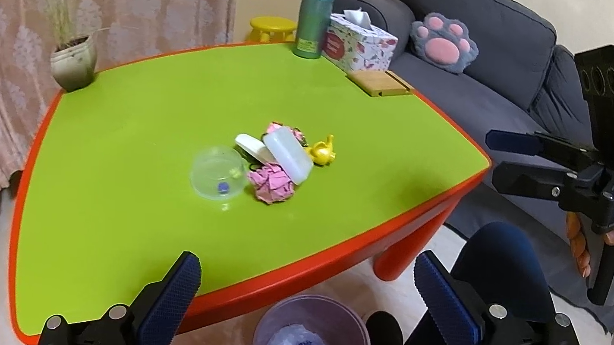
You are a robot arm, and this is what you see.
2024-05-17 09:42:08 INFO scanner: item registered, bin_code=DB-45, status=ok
**Question:** In this picture, how far from the camera is the grey sofa at (477, 33)?
**Answer:** approx. 785 mm

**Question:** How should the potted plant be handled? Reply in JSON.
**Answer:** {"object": "potted plant", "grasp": "hold the pot, not the leaves", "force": "gentle", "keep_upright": true}

**Question:** How wide is the crumpled pink paper ball at (271, 182) where the fingers would close on it?
**Answer:** approx. 35 mm

**Question:** What is the distance between the camera and the tissue box at (359, 42)?
**Answer:** approx. 452 mm

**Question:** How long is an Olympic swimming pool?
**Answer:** 50 metres

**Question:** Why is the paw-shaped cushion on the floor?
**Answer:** The paw-shaped cushion isn't on the floor; it's on the sofa.

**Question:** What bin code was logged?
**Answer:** The logged bin code is DB-45.

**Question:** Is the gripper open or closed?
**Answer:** The gripper is open, with its two jaws spread wide apart.

